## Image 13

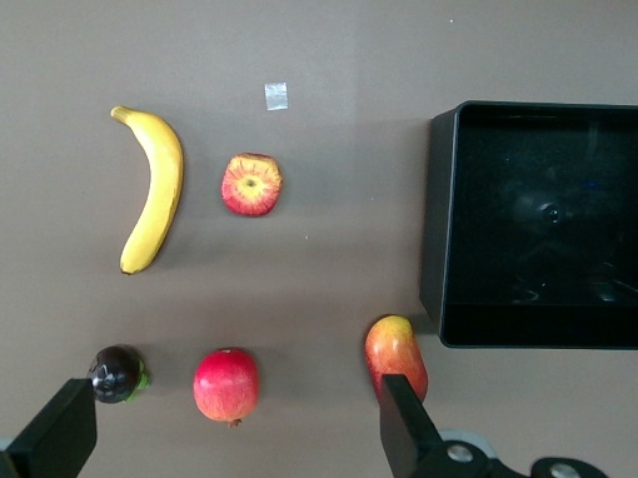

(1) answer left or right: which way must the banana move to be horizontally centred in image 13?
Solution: Right
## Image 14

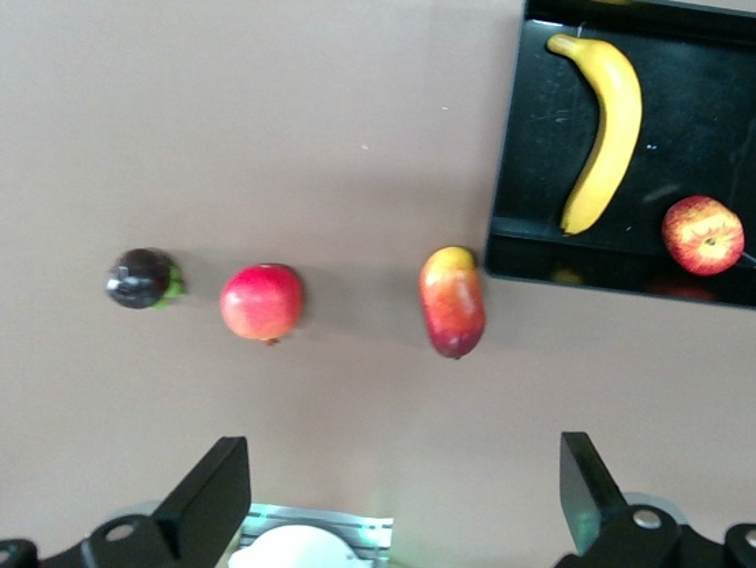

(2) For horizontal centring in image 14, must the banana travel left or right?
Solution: Left
